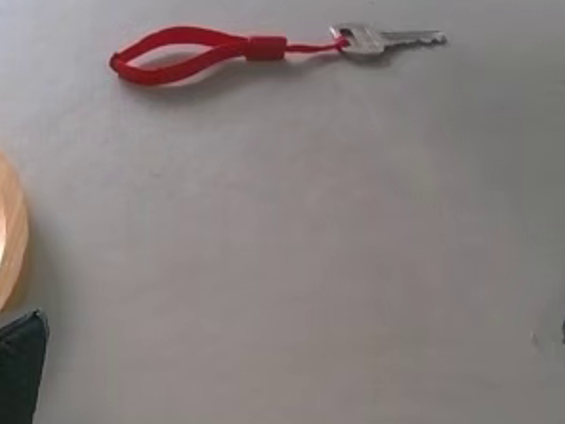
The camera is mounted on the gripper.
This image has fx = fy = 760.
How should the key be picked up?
Grip the attached strap and lift gently, letting the key hang from it.
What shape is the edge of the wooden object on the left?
Curved, like part of a circle.
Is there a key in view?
Yes, there is a metal key near the top of the photo.
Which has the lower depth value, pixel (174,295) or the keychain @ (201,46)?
pixel (174,295)
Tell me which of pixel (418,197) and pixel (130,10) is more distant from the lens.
pixel (130,10)
